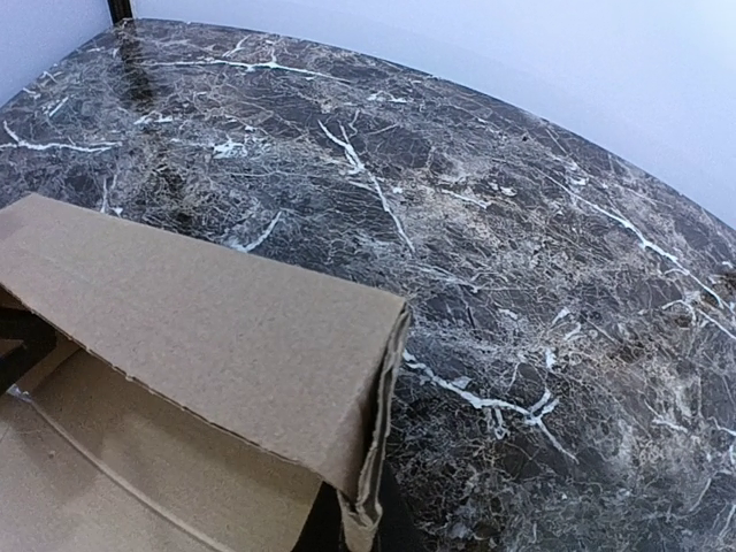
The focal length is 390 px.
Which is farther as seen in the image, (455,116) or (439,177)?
(455,116)

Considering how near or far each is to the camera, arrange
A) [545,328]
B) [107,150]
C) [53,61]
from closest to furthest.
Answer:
[545,328] < [107,150] < [53,61]

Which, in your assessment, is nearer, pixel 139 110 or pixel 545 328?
pixel 545 328

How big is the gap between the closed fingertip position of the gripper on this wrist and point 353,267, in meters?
0.198

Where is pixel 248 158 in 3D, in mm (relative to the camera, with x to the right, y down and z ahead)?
(-96, -106, 330)

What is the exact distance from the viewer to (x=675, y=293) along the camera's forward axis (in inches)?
12.31

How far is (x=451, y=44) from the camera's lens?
0.429 meters

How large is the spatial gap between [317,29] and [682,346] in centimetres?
57.4

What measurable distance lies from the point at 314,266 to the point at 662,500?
329 mm

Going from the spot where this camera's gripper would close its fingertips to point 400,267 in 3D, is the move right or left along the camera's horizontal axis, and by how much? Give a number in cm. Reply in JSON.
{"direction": "right", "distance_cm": 3.1}

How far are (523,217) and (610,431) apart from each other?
0.197 m

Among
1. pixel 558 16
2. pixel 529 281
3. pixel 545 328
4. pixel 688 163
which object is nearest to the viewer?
pixel 545 328

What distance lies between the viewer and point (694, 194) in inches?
16.51

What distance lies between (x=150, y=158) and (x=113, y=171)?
0.124ft

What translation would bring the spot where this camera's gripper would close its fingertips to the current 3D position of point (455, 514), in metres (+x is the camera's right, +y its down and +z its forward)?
(0.058, 0.089, 0.107)

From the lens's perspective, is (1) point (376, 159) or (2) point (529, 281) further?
(1) point (376, 159)

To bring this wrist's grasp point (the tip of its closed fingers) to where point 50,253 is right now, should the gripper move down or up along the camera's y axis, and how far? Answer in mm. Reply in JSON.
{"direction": "up", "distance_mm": 59}

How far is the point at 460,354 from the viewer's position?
256 millimetres

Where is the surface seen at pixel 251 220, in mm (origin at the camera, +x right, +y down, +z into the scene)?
(-82, -44, 294)

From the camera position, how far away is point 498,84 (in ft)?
1.438

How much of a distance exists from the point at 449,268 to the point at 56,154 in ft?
1.318

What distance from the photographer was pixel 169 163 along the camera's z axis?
0.318m

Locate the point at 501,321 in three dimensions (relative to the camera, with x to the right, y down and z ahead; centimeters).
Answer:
(10.6, 3.2, 27.3)

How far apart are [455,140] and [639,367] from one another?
0.277m

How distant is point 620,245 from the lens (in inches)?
13.14

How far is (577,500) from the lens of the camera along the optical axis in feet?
0.680

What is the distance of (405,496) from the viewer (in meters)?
0.205
